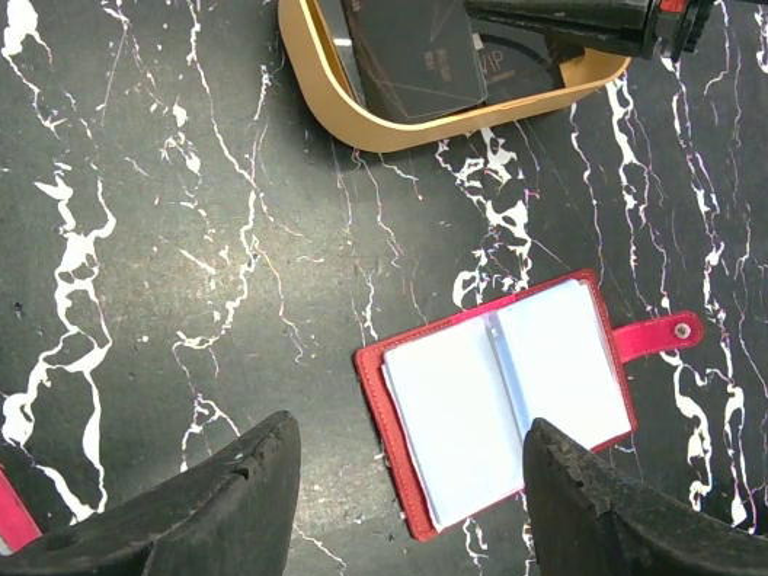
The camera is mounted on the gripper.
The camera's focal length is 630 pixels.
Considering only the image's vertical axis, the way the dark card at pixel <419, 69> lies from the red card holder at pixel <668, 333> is up.
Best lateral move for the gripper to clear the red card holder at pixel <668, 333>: left.
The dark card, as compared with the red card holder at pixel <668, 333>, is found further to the left in the image.
